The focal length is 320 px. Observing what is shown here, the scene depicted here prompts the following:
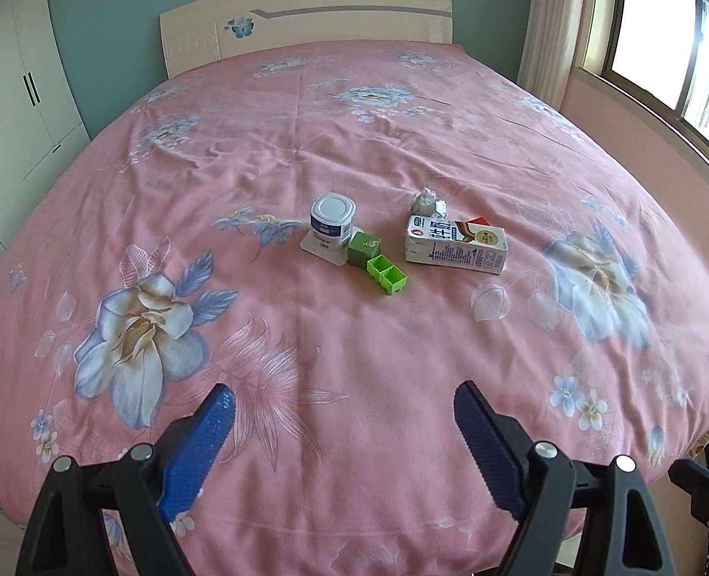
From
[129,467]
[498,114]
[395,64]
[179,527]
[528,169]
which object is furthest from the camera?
[395,64]

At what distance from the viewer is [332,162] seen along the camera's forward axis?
0.518 m

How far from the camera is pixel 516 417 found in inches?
9.67

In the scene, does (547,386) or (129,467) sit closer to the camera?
(129,467)

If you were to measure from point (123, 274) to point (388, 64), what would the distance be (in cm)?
124.3

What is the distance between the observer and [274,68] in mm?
1094

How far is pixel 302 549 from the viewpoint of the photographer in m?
0.187

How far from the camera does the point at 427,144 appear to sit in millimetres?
553

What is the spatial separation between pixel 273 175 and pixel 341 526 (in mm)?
503

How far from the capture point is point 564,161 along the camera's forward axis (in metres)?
0.558

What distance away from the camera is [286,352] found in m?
0.298

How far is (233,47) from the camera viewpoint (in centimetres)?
137.9

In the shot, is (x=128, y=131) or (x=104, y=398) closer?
(x=104, y=398)

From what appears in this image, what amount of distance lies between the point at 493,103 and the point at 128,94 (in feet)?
7.521

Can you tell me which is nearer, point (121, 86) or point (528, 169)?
point (528, 169)

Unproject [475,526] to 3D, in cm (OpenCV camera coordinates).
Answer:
(10.6, 20.2, 19.5)

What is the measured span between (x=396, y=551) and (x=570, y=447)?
0.622 feet

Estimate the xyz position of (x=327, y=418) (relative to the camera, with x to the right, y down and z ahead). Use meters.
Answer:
(-0.023, 0.114, 0.255)

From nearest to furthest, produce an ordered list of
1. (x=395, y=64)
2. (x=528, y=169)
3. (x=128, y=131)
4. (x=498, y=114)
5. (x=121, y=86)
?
(x=528, y=169), (x=498, y=114), (x=128, y=131), (x=395, y=64), (x=121, y=86)

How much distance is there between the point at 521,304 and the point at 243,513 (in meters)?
0.354

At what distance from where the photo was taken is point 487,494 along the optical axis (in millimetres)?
209

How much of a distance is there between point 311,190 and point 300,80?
0.750 m

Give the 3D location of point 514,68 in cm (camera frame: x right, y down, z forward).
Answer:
(113.9, -157.7, 159.6)
